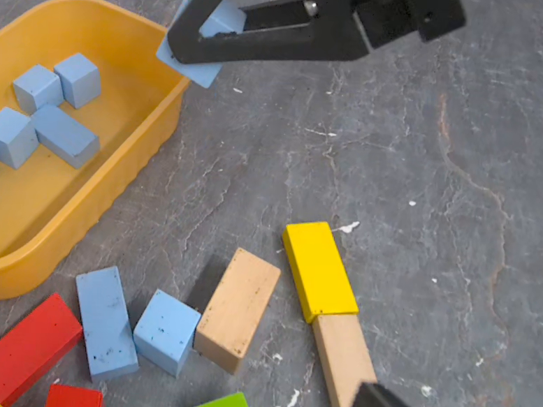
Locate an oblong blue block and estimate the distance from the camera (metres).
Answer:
[107, 324], 0.286 metres

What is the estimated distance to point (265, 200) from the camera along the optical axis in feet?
1.238

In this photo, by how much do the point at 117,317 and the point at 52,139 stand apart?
148mm

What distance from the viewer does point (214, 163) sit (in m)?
0.388

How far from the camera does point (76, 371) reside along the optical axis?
0.283m

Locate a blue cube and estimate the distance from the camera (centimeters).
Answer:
(165, 332), 27.8 centimeters

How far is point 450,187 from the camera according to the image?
41.8 centimetres

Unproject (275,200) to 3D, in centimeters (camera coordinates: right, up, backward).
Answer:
(0.0, 0.4, -37.9)

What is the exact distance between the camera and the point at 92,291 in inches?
11.58

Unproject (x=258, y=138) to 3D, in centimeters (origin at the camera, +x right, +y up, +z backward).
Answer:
(-1.3, 5.2, -41.0)

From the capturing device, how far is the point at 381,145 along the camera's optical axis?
0.431 metres

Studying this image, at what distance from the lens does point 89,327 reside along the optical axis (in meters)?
0.283

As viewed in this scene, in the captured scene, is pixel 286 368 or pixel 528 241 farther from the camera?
pixel 528 241

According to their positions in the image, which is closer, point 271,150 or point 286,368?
point 286,368

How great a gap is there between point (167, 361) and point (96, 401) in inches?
1.76

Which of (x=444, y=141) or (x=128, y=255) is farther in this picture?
(x=444, y=141)

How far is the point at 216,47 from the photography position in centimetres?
19.8

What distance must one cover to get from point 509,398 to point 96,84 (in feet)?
1.140

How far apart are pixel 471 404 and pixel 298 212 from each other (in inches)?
5.54
